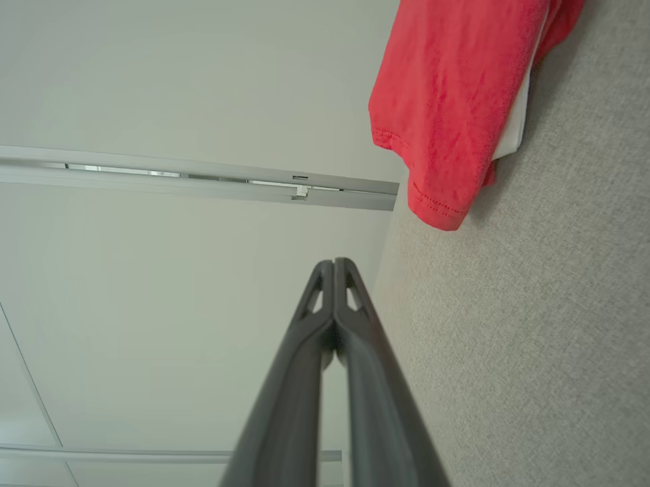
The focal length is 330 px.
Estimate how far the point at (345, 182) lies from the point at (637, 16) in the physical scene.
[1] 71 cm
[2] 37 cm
[2] 37 cm
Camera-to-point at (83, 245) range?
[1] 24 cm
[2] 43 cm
[2] 43 cm
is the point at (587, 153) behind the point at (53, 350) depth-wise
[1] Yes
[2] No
[2] No
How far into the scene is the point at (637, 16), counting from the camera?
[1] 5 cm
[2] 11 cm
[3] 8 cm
[2] 11 cm
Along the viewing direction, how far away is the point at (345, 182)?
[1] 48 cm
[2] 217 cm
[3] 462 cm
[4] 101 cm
[1] 48 cm
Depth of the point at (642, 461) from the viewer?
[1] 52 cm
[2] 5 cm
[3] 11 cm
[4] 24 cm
[3] 11 cm
